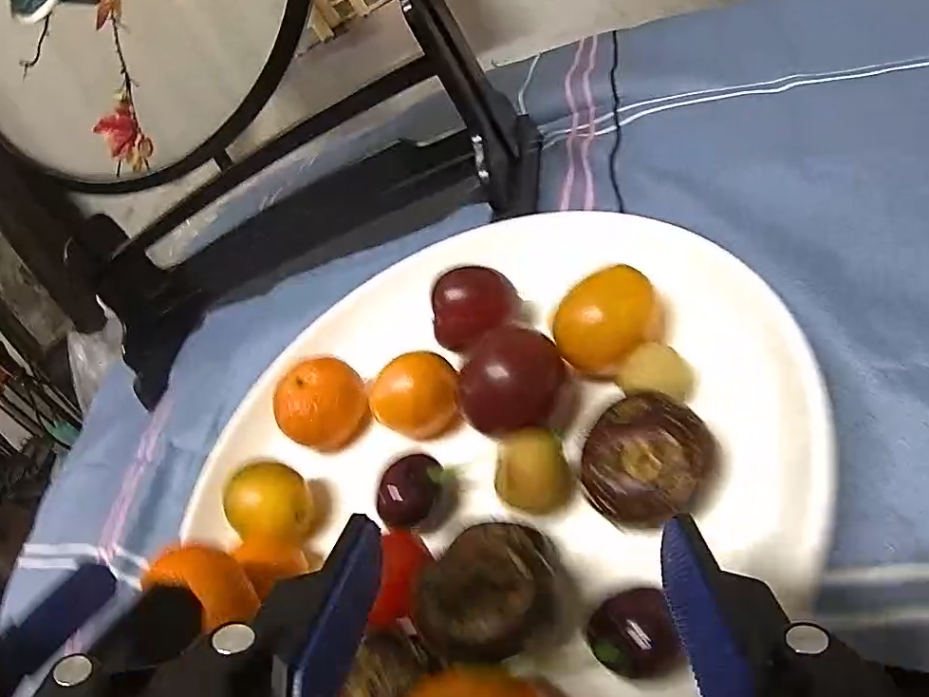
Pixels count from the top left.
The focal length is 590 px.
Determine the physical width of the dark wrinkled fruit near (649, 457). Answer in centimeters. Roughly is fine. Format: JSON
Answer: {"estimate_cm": 4}
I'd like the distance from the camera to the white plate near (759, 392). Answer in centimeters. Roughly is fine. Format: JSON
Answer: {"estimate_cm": 17}
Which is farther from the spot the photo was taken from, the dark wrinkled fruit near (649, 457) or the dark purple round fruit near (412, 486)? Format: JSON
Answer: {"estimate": "dark purple round fruit"}
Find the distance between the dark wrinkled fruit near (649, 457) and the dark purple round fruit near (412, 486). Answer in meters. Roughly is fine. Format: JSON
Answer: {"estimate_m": 0.08}
